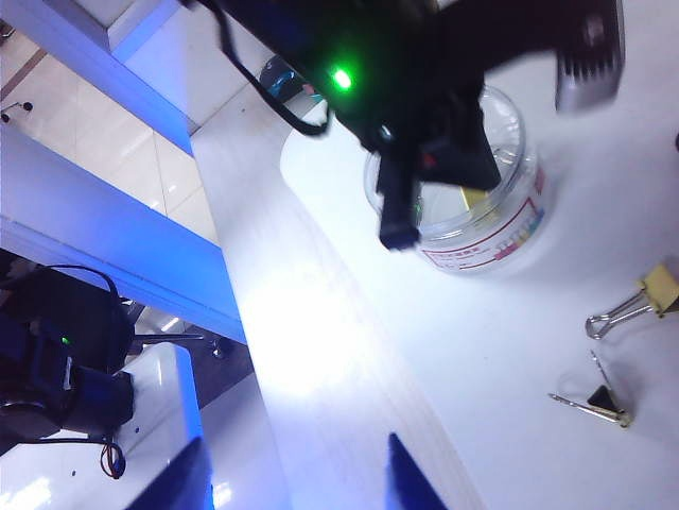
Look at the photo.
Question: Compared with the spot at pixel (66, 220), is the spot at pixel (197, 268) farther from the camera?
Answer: Yes

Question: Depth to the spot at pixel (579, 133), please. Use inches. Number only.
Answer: 12.1

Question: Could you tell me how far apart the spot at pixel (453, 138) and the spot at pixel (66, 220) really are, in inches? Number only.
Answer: 24.9

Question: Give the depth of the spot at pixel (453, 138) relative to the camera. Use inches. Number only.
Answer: 8.4

